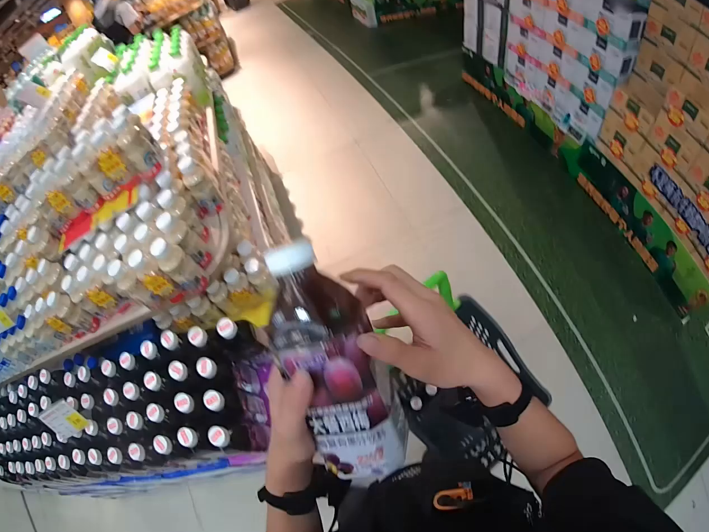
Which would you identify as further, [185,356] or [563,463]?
[185,356]

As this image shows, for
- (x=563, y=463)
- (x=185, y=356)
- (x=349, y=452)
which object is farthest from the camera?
(x=185, y=356)

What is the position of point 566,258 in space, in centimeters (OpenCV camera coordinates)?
(124.0, -2.5, 174.1)

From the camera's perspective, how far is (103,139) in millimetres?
578

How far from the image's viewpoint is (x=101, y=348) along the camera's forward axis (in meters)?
0.948

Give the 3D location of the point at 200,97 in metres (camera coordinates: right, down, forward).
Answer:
(-0.592, -0.636, 1.108)

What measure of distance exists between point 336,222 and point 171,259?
1.457m

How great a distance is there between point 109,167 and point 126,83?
1.893 feet

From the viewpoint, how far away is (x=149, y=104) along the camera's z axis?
932 millimetres

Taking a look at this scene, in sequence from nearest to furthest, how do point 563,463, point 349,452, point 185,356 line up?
point 349,452 → point 563,463 → point 185,356

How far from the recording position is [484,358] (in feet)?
0.971

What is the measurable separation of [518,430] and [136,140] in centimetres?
86.6

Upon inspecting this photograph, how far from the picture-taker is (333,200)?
7.041 ft

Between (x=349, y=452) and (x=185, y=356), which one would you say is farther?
(x=185, y=356)

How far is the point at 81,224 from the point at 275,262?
2.624 ft

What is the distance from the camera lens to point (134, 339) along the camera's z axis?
1.014 metres

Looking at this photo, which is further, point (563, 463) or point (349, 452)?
point (563, 463)

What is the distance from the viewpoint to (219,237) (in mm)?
802

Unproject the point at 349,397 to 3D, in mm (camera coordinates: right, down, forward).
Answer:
(-4, 103, 255)

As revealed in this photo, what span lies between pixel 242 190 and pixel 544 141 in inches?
80.47

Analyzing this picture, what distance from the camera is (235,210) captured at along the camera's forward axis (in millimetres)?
1006

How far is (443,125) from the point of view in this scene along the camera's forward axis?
243.4 centimetres

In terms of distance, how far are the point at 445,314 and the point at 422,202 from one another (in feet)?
6.225
